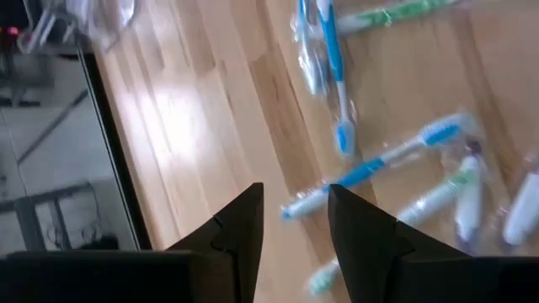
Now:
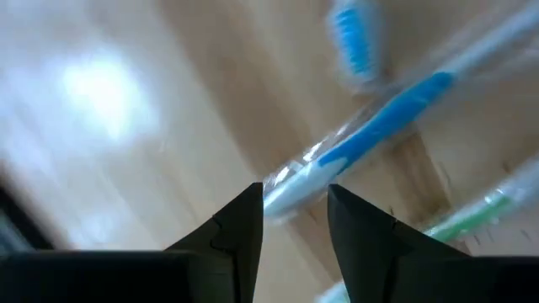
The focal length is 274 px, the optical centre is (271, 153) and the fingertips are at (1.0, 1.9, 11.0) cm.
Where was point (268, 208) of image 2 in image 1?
[292, 211]
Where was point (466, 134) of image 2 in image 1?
[391, 188]
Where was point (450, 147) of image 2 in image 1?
[385, 192]
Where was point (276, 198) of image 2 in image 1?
[298, 207]
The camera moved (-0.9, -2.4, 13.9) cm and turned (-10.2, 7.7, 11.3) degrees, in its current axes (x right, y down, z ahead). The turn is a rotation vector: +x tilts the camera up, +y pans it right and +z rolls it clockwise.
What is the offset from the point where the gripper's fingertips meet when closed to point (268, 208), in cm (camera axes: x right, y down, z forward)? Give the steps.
Same point in image 1: (292, 211)
Lens distortion: small
With the camera's turn undone = (292, 211) rotated by (10.2, -7.7, -11.3) degrees = (261, 160)
Disparity in y = 160 - 208 = -48 px
Pixels from centre = 160 - 153 = 7 px
Depth = (focal length · move down - pixels from centre · move ahead) / disparity = (274 · (-2.4) - 7 · 13.9) / (-48) = (-657.6 - 97.3) / (-48) = -754.9 / (-48) = 15.7 cm
Right of the camera = (x - centre x) · depth / focal length = (268 - 271) · 15.7 / 274 = -0.2 cm
Down from the camera = (y - centre y) · depth / focal length = (208 - 153) · 15.7 / 274 = 3.2 cm
From the fingertips = (right, down, depth) - fingertips = (-0.2, 3.2, 15.7) - (1.0, 1.9, 11.0) = (-1.2, 1.3, 4.7) cm
Between the fingers? no
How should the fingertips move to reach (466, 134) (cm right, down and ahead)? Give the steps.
Same point in image 1: (391, 188)
Lens distortion: small
With the camera's turn undone = (391, 188) rotated by (10.2, -7.7, -11.3) degrees = (349, 119)
Disparity in x = 349 - 466 = -117 px
Pixels from centre = 349 - 271 = 78 px
Depth = (focal length · move right - pixels from centre · move ahead) / disparity = (274 · (-0.9) - 78 · 13.9) / (-117) = (-246.6 - 1084.2) / (-117) = -1330.8 / (-117) = 11.4 cm
Right of the camera ≈ 8.3 cm
Down from the camera ≈ -0.8 cm
From the fingertips = (right, down, depth) - fingertips = (8.3, -0.8, 11.4) - (1.0, 1.9, 11.0) = (7.3, -2.7, 0.4) cm
Between the fingers? no
